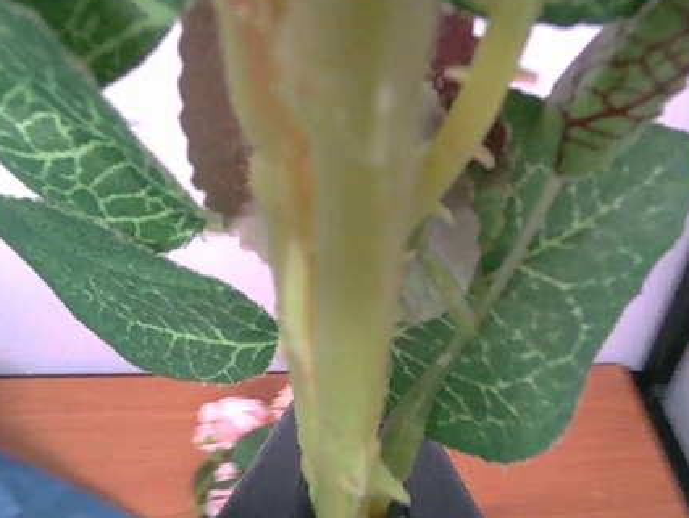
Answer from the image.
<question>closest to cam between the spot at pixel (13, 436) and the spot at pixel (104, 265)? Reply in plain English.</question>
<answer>The spot at pixel (104, 265) is in front.</answer>
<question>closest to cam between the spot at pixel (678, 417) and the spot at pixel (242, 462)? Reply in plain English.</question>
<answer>The spot at pixel (242, 462) is in front.</answer>
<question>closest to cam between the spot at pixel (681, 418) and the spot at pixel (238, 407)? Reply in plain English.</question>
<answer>The spot at pixel (238, 407) is in front.</answer>
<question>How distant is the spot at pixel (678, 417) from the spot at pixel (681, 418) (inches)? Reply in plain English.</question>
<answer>Estimated: 0.3 inches.</answer>
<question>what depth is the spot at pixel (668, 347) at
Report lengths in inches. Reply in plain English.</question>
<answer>Approximately 28.1 inches.</answer>
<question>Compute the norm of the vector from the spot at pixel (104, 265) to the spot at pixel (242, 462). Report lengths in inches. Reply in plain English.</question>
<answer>Best guess: 21.7 inches.</answer>
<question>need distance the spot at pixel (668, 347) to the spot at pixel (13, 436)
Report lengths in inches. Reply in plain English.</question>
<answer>roughly 28.7 inches</answer>
